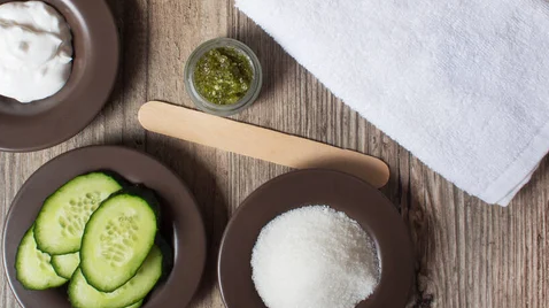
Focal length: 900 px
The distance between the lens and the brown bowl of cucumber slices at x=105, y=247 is 50cm.
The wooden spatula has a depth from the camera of 55cm.
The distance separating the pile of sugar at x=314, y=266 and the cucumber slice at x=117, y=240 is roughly 11cm.
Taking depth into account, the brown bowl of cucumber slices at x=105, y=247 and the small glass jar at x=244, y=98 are 12cm apart.
